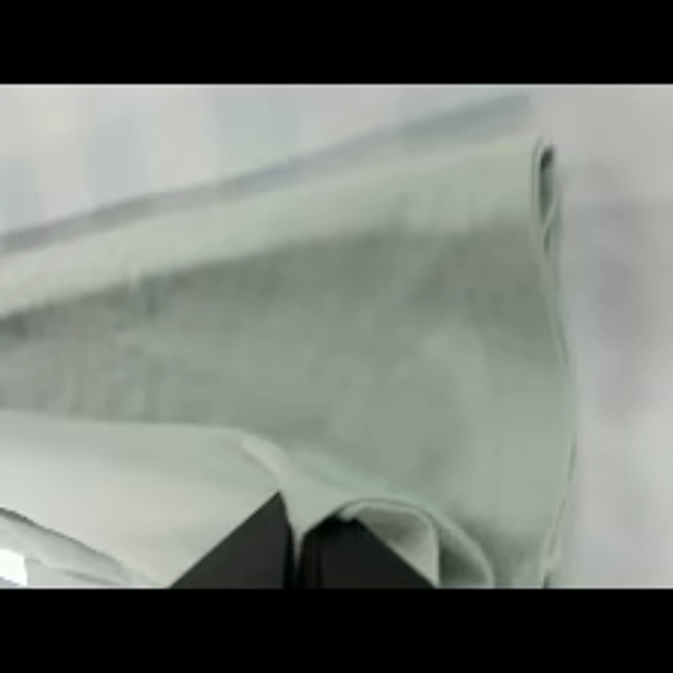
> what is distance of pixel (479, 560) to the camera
21.8 cm from the camera.
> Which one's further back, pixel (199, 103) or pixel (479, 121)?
Pixel (199, 103) sits farther back.
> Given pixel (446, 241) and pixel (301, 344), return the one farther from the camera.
Pixel (301, 344) is deeper.
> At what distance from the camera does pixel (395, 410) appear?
Approximately 23.4 cm.
